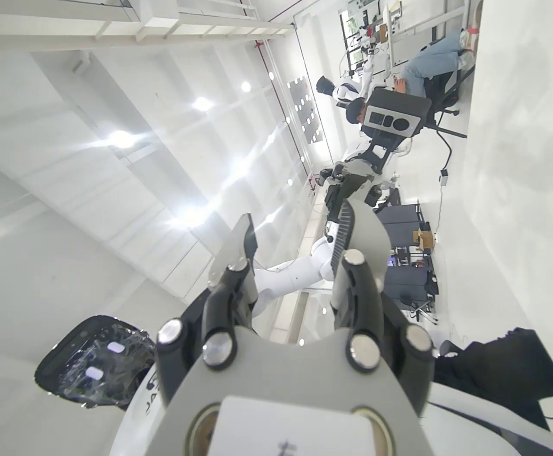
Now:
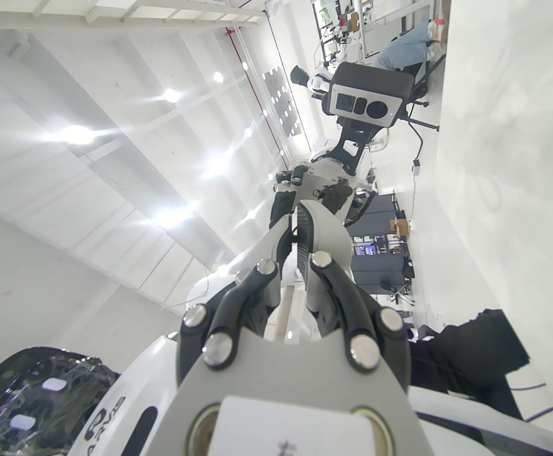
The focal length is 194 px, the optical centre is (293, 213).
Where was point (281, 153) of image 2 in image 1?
[301, 159]
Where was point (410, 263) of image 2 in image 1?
[434, 278]
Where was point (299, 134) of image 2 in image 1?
[320, 141]
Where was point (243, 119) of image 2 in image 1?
[266, 126]
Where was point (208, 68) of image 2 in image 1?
[237, 79]
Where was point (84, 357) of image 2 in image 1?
[136, 329]
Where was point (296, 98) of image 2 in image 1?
[319, 106]
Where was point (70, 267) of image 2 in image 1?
[106, 258]
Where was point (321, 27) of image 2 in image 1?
[347, 37]
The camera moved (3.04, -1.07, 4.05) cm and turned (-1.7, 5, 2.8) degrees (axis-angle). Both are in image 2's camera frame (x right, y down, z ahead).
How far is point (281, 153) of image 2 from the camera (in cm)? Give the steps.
Same point in image 1: (301, 159)
Lens distortion: small
With the camera's turn undone = (301, 159) rotated by (1.7, -5, -2.8) degrees = (281, 153)
Disparity in x = 281 - 281 = 0 px, too small to triangulate
Estimated depth ~ 729.6 cm
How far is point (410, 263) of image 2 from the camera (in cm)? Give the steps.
Same point in image 1: (434, 278)
Lens distortion: small
With the camera's turn undone = (434, 278) rotated by (1.7, -5, -2.8) degrees = (411, 262)
Disparity in x = 411 - 410 = 1 px, too small to triangulate
Estimated depth ~ 426.6 cm
